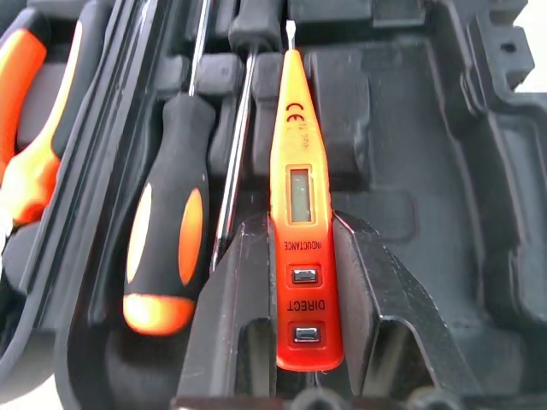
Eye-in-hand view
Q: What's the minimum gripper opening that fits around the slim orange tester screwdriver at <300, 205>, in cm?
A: 1.6 centimeters, roughly.
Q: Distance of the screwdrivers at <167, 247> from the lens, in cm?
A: Estimated at 10.7 centimeters.
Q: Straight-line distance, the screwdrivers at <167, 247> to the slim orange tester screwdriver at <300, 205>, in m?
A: Roughly 0.046 meters in a straight line.
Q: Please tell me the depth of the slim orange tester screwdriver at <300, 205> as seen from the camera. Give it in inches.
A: The camera is 3.6 inches from the slim orange tester screwdriver at <300, 205>.
